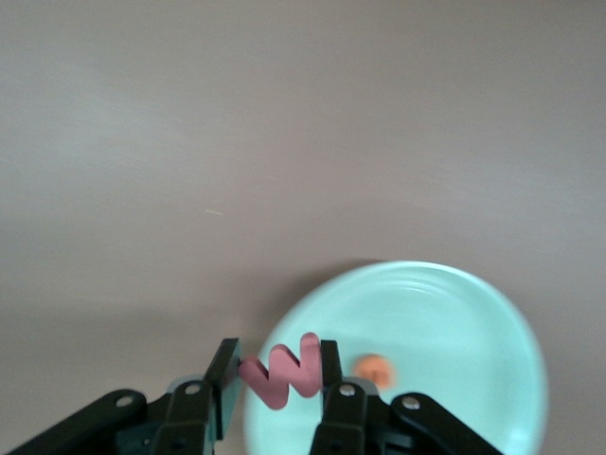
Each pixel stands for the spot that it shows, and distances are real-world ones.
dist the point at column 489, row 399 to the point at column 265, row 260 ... 189 mm.
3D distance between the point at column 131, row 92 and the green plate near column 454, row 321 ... 263 mm.
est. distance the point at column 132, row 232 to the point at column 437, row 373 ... 230 mm.
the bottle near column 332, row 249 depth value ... No bottle in view.
